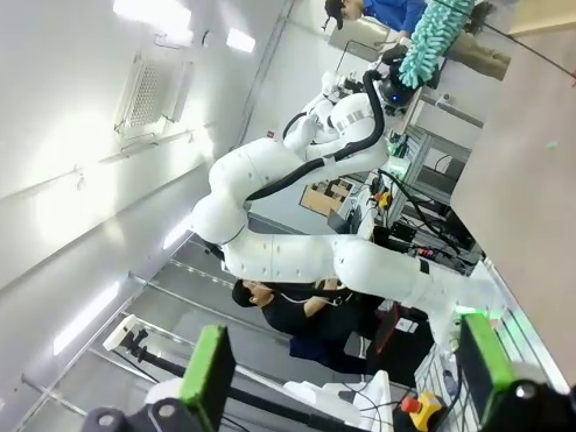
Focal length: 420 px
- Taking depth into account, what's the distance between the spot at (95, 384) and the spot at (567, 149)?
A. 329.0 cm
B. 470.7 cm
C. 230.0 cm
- A
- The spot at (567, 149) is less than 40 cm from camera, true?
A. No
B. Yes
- A
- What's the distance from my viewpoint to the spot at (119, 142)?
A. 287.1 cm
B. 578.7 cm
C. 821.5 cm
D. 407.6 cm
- A
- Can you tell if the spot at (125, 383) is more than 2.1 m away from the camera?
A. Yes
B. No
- A
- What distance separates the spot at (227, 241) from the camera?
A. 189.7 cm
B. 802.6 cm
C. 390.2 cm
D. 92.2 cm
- D
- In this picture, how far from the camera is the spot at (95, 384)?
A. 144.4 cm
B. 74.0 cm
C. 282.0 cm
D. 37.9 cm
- C
